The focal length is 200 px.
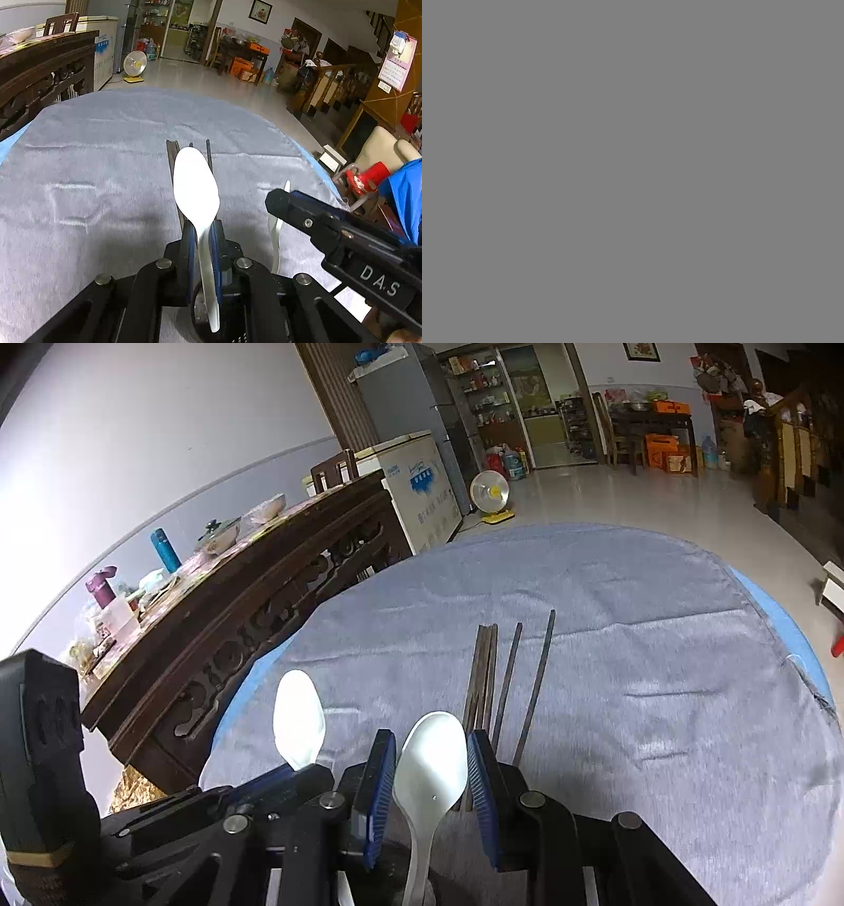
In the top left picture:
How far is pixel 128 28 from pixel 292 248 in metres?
3.466

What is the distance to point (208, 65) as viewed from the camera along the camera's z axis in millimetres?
4268

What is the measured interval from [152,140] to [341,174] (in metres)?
1.826

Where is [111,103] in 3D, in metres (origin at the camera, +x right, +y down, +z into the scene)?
(-0.346, -0.241, 0.588)

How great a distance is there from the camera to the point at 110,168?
380mm

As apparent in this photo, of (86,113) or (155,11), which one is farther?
(155,11)

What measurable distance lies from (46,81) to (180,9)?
184.94 inches

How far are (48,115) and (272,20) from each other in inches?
201.46

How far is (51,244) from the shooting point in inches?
8.88

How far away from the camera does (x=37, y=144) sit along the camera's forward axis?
0.357 m

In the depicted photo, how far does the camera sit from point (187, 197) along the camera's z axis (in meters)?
0.155

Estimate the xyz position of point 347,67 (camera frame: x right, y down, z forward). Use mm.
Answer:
(2587, -1945, 2580)

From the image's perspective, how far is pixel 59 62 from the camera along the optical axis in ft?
1.640

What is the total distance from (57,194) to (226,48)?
457.8 cm

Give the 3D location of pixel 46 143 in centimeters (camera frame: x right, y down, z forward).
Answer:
(-42.5, -7.7, 37.0)

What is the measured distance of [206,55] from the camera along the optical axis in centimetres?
417.3

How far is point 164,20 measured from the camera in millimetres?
3399

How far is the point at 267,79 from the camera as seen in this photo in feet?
14.877

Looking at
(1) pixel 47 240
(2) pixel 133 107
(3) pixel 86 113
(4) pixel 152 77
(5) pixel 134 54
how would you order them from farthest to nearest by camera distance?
(4) pixel 152 77, (5) pixel 134 54, (2) pixel 133 107, (3) pixel 86 113, (1) pixel 47 240

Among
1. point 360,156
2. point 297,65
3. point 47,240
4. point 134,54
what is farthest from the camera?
point 297,65

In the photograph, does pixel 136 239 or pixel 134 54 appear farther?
pixel 134 54

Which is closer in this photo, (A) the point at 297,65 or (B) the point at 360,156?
(B) the point at 360,156

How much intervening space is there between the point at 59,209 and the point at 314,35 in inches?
232.68
